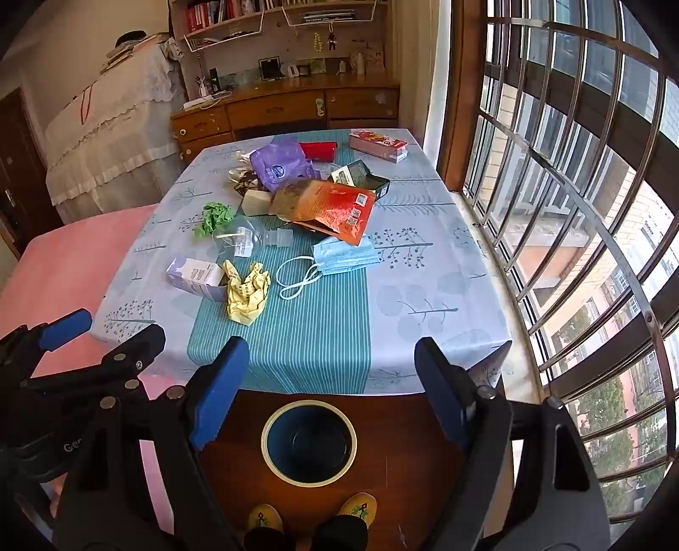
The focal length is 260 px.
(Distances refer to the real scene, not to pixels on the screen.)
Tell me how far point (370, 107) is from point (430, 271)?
1.04m

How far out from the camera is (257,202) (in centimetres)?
43.5

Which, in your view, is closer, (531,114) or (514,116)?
(531,114)

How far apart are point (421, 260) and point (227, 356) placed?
32.0cm

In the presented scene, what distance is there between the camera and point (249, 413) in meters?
0.80

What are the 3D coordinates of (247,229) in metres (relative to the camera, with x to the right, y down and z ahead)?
(-0.132, -0.059, 0.389)

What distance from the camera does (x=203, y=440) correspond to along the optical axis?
0.209 feet

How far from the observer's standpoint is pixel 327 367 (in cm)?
28.7

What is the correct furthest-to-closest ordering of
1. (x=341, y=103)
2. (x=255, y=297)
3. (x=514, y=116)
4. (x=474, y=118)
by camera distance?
(x=341, y=103), (x=474, y=118), (x=514, y=116), (x=255, y=297)

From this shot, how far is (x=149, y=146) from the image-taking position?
1078 millimetres

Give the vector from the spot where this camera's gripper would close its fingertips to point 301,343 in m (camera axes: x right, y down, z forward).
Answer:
(-0.036, 0.053, 0.165)

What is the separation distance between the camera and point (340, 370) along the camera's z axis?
0.29 metres

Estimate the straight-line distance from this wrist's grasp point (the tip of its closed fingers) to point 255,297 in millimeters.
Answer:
185

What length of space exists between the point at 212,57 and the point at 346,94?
1033mm

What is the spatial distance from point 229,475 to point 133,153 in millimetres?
1664

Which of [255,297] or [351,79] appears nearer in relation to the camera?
[255,297]

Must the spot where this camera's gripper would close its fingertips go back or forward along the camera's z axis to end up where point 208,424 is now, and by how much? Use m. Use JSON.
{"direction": "back", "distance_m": 0.058}

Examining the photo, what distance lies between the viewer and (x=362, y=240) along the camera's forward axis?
1.249ft

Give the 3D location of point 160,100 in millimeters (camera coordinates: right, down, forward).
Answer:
(-988, -956, 1028)

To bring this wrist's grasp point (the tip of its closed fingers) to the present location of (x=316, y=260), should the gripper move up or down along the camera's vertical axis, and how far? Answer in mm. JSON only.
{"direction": "up", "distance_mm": 45}

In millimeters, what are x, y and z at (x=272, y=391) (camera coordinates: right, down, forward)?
(-89, 188, 355)

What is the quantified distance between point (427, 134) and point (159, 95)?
1.44 m

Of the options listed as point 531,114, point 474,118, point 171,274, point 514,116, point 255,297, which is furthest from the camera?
point 474,118

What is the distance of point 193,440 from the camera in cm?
5.8

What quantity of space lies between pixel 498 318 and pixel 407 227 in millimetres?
204

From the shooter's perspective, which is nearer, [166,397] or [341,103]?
[166,397]

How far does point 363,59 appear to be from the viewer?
3.729 feet
